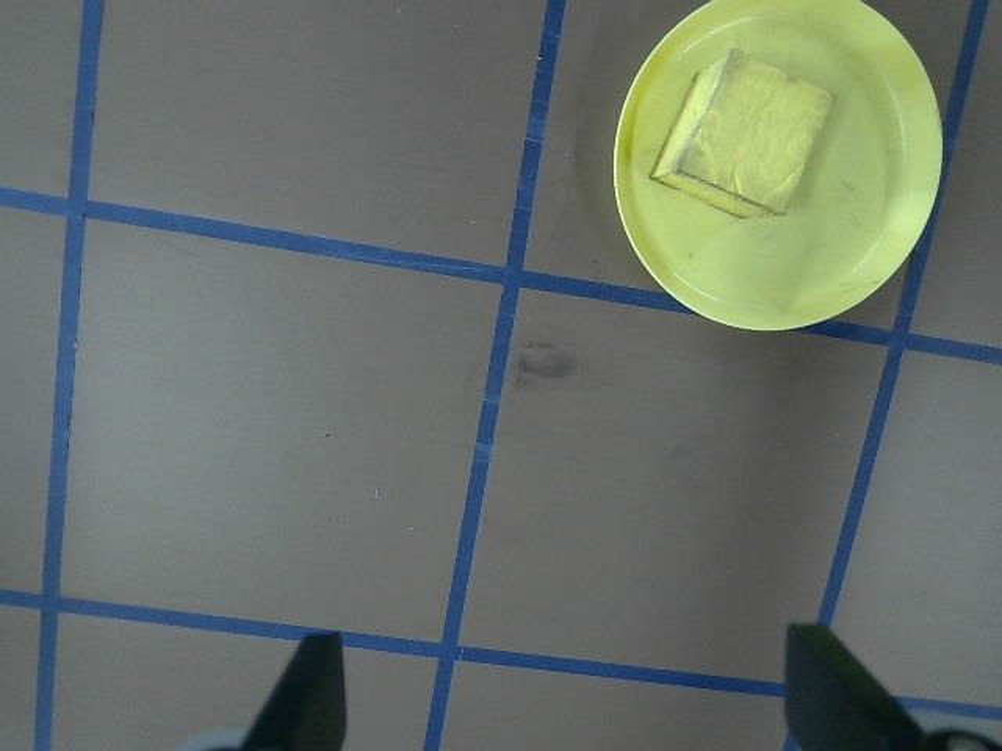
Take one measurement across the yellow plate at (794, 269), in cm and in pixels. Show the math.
Actual span ≈ 18.3 cm
Edges: (614, 165), (940, 165)
Span in pixels = 940 − 614 = 326 px
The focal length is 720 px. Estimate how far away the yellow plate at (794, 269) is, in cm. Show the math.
Distance = focal length × actual span / span in pixels = 720 × 18.3 / 326 = 40.4 cm
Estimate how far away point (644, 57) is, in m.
0.400
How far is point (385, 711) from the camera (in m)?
0.463
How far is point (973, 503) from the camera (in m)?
0.460
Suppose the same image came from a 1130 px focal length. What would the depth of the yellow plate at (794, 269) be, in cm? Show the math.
Distance = focal length × actual span / span in pixels = 1130 × 18.3 / 326 = 63.4 cm
